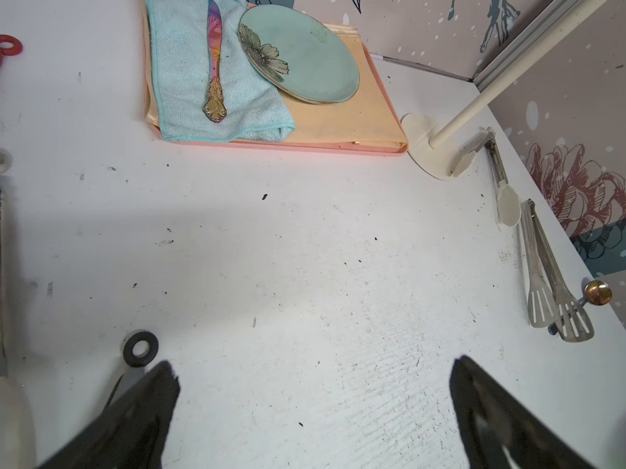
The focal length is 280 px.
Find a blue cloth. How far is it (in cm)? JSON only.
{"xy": [259, 118], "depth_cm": 32.2}
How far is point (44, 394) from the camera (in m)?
0.188
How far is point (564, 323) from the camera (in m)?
0.428
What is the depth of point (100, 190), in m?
0.257
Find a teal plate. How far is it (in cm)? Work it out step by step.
Position in the image: (295, 52)
Opposite edges: (242, 17), (355, 92)
Apparent span = √((355 − 242)² + (92 − 17)²) = 136 px
Actual span ≈ 19.7 cm
Depth = focal length × actual span / apparent span = 280 × 19.7 / 136 = 40.6 cm
